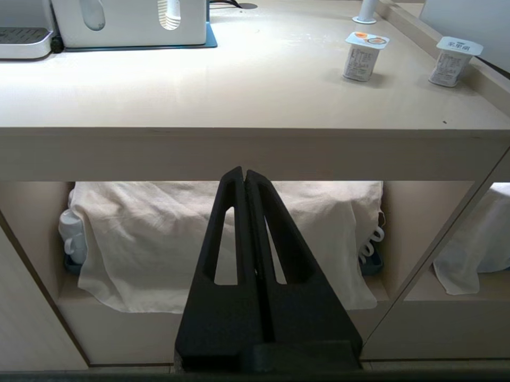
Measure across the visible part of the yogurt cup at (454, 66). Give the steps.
Actual span ≈ 7.6 cm
Edge pixels: (450, 86), (461, 39)
Apparent span = √((461 − 450)² + (86 − 39)²) = 48 px
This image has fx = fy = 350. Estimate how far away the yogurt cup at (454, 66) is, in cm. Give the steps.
Depth = focal length × actual span / apparent span = 350 × 7.6 / 48 = 55.4 cm
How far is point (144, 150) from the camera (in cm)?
48.9
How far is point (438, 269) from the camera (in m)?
0.89
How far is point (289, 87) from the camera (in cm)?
56.3
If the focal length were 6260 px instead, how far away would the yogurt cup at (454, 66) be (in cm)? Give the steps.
Depth = focal length × actual span / apparent span = 6260 × 7.6 / 48 = 991.2 cm
